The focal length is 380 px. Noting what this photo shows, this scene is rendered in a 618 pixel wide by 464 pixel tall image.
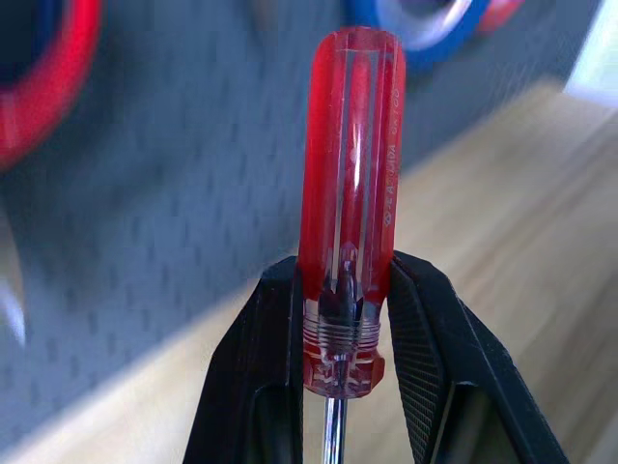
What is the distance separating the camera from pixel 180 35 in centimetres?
18.0

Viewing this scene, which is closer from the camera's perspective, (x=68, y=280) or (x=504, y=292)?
(x=68, y=280)

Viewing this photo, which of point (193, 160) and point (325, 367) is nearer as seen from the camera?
point (325, 367)

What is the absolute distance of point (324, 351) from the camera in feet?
0.312

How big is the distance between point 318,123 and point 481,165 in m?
0.357

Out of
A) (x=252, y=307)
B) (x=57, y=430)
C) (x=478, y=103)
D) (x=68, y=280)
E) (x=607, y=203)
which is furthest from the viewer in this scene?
(x=478, y=103)

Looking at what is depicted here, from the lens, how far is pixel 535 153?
40.8cm

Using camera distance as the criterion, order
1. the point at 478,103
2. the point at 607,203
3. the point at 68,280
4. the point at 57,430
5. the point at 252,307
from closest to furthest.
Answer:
the point at 252,307, the point at 68,280, the point at 57,430, the point at 607,203, the point at 478,103

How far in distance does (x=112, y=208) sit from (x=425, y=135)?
30.0 centimetres

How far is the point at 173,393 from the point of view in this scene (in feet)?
0.867

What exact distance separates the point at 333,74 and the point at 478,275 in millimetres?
263

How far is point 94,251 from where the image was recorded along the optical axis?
0.211 m

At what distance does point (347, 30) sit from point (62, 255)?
0.615ft

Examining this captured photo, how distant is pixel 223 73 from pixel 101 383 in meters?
0.229

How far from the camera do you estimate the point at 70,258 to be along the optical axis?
20.4 cm

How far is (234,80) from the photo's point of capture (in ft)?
0.694

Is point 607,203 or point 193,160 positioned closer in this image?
point 193,160

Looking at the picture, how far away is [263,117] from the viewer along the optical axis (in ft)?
0.780

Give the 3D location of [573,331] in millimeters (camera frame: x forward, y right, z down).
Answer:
(272, 193, 70)

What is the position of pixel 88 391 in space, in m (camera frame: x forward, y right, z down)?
(0.268, -0.154, 0.112)

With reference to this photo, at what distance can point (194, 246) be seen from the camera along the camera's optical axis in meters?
0.259

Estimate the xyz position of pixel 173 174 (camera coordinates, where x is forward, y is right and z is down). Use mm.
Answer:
(218, -76, -34)

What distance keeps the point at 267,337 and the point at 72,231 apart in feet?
0.568
